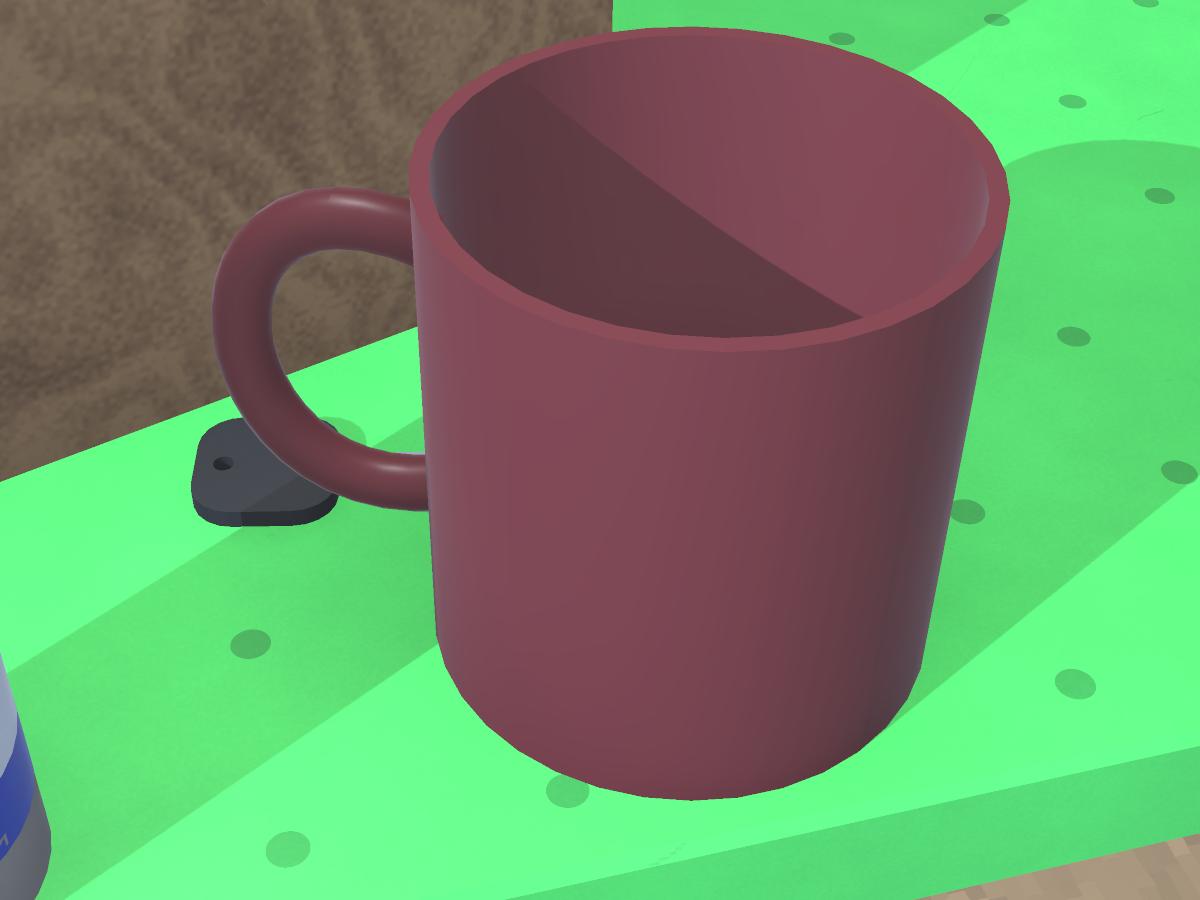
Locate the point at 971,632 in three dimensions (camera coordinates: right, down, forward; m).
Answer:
(0.066, 0.032, 0.324)

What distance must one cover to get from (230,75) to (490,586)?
0.11m

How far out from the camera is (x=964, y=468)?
1.174 ft

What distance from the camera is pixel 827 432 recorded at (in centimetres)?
24.8

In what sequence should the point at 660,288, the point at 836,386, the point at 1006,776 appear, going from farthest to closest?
1. the point at 660,288
2. the point at 1006,776
3. the point at 836,386

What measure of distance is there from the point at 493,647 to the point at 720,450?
0.211 feet

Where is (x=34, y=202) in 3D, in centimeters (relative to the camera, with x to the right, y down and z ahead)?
(-9.9, -4.3, 32.1)

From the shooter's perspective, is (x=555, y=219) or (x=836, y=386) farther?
(x=555, y=219)

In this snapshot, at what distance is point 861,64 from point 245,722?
148 millimetres

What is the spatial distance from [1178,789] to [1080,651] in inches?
1.12

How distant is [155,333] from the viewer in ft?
1.15

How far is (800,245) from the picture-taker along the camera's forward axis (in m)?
0.32

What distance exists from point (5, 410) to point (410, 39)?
103mm

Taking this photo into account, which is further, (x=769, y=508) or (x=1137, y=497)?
(x=1137, y=497)

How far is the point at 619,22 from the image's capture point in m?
0.49

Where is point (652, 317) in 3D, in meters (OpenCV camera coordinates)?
(0.010, -0.024, 0.336)

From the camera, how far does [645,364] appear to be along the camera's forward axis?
238 millimetres

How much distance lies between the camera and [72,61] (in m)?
0.31

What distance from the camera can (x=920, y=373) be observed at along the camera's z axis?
9.87 inches

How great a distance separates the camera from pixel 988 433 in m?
0.37

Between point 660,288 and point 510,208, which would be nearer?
point 510,208

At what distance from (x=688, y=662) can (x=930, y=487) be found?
4.5cm

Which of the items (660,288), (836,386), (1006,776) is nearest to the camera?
(836,386)
